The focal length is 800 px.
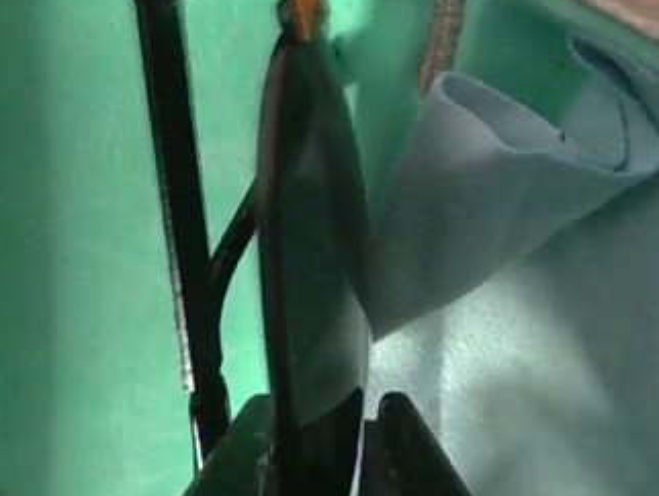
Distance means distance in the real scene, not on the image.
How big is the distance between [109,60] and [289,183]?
2.6cm

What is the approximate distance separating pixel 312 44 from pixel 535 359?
47 mm

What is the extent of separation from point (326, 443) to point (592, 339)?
0.106ft

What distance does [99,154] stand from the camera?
0.091m

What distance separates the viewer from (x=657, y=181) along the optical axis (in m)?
0.082

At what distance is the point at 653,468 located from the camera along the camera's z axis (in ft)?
0.286

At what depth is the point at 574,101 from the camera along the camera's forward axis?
0.298ft

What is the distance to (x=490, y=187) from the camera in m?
0.089

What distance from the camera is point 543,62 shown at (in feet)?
0.308

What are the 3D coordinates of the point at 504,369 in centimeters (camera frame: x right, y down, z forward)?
(2.2, 1.5, 10.6)

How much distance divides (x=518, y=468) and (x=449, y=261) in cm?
2.9

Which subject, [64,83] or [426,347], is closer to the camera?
[64,83]

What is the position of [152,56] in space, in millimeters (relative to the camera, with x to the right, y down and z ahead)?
(-19, -21, 85)

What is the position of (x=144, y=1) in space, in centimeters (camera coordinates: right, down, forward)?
(-2.0, -2.7, 8.4)

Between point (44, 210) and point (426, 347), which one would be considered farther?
point (426, 347)

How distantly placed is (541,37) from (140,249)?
0.178ft

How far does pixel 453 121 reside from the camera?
3.61 inches

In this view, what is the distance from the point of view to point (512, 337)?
104 millimetres

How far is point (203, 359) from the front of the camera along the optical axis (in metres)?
0.096

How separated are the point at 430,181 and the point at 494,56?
0.062ft
